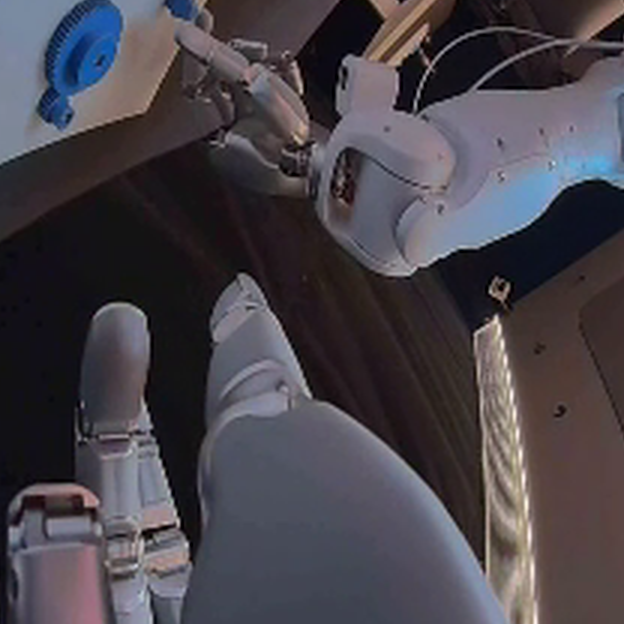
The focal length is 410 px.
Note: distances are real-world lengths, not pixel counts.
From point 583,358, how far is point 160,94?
252.9cm

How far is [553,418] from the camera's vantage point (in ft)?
6.805

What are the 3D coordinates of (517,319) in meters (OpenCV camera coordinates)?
(1.581, -0.029, 3.004)

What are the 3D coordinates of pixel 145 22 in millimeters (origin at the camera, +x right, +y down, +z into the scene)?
(-121, -198, 295)

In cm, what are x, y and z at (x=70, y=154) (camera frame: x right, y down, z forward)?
(-22.1, -13.6, 34.4)

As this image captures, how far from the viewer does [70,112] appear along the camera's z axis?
0.257 meters

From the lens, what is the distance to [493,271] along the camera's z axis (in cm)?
313.1

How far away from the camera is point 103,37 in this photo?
23.4 centimetres

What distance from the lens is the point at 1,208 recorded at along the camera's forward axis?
28.3 cm

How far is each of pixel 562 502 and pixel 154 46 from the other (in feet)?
6.802

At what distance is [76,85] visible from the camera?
0.245m

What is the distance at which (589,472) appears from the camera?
166.4cm

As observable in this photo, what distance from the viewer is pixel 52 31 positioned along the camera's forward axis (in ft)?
0.686

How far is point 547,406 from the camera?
7.110ft
